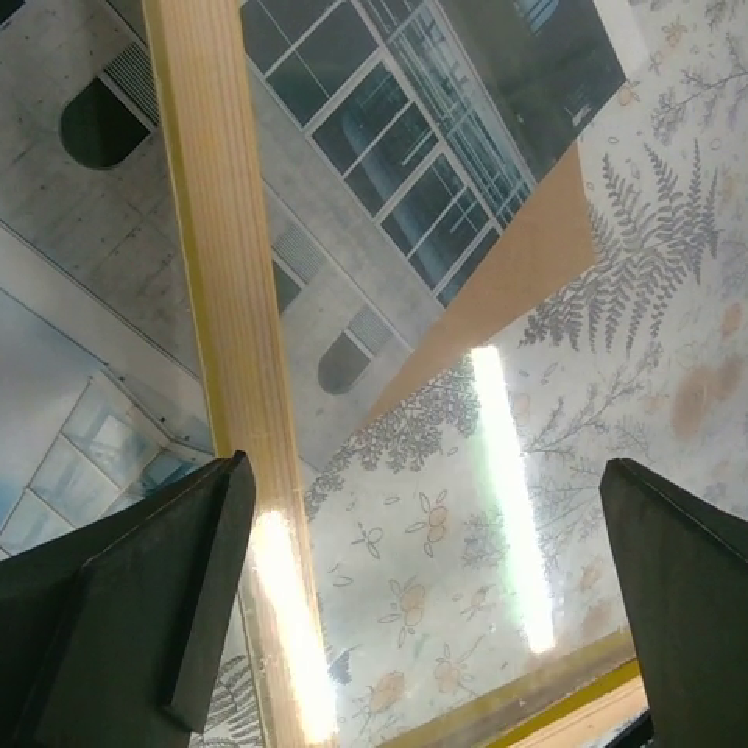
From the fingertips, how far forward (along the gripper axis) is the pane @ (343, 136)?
4.1 in.

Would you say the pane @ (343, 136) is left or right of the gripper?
Left.

